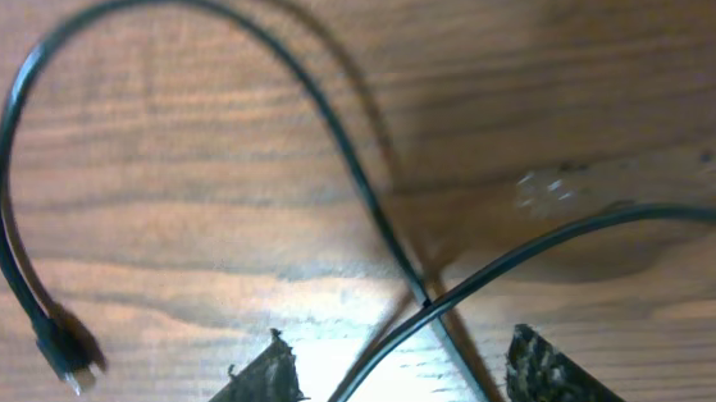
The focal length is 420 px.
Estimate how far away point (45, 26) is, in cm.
15.1
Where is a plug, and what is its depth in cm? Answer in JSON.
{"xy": [64, 351], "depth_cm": 15.6}
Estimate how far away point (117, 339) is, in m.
0.15
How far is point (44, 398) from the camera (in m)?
0.16
